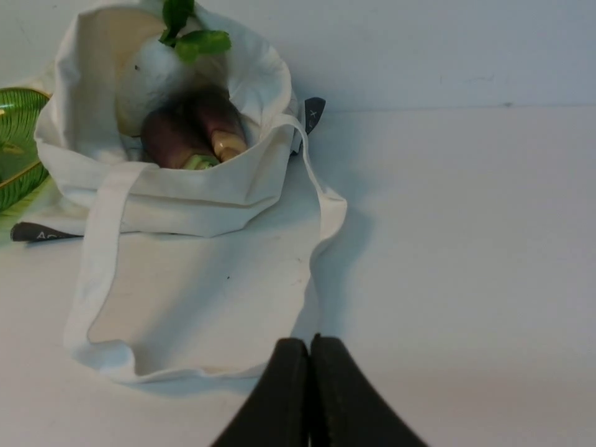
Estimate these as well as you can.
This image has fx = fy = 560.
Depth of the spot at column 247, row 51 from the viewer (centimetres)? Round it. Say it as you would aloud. forty-seven centimetres
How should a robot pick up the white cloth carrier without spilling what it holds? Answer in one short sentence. Grip both handles together and lift slowly, keeping the opening facing up.
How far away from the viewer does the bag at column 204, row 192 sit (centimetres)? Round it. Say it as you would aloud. thirty-seven centimetres
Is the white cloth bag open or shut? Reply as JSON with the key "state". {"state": "open"}
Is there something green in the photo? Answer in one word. Yes
